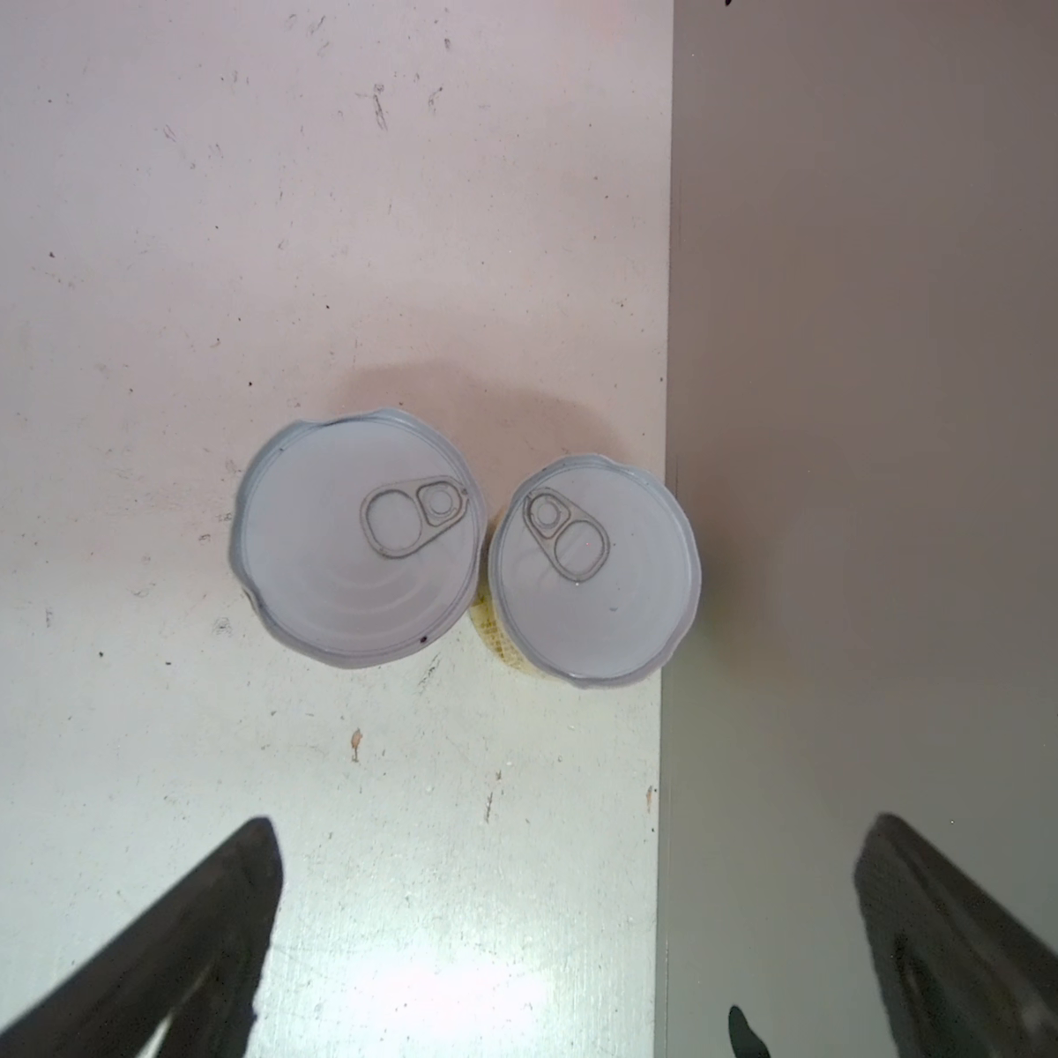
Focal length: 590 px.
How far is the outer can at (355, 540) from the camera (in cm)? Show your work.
Actual span ≈ 7.4 cm
Opposite edges: (230, 559), (486, 521)
Span in the image = √((486 − 230)² + (559 − 521)²) = 259 px
Distance = focal length × actual span ÷ span in the image = 590 × 7.4 ÷ 259 = 16.9 cm
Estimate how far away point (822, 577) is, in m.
0.17
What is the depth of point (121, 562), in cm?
21.2
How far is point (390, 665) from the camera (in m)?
0.23
